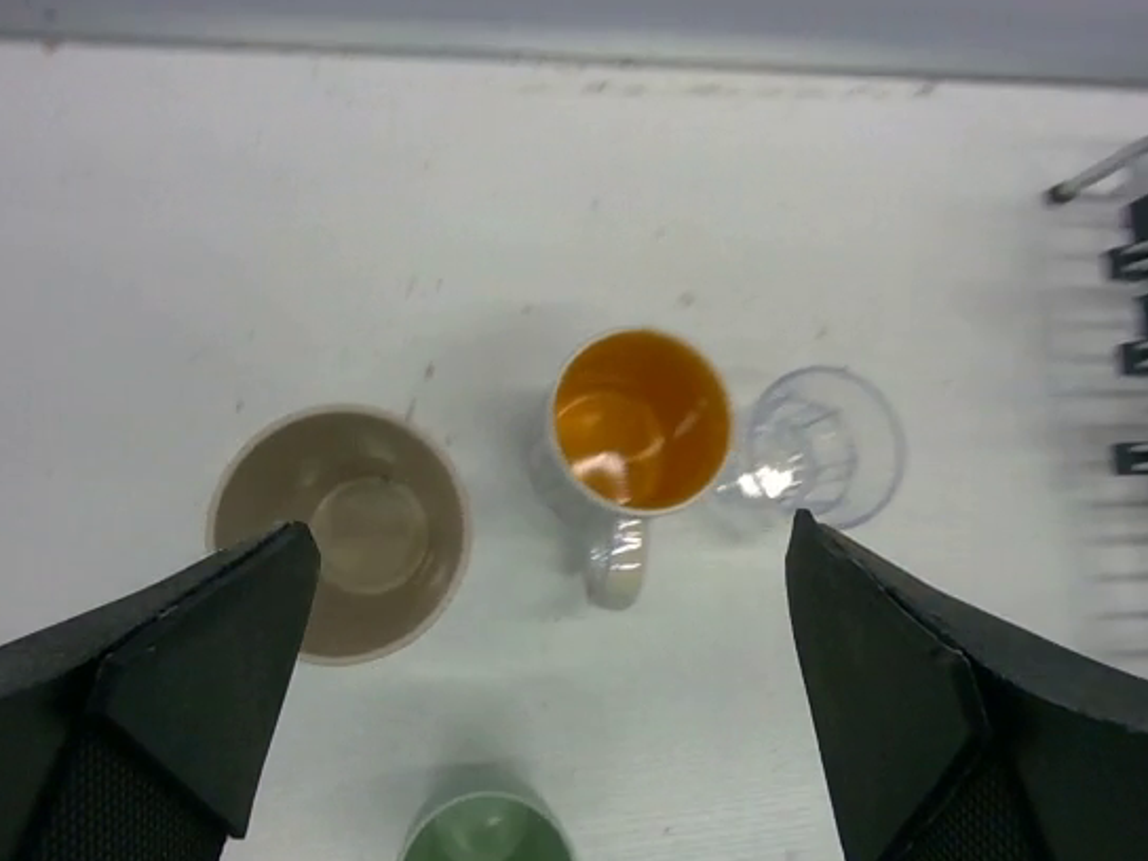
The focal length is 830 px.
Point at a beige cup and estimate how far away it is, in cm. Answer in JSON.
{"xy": [378, 496], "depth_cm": 43.6}
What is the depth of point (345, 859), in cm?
43.1
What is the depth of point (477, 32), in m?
0.53
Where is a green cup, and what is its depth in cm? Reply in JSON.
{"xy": [486, 855], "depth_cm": 39.4}
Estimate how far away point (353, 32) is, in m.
0.52
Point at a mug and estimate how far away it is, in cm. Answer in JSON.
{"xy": [638, 425], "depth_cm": 48.6}
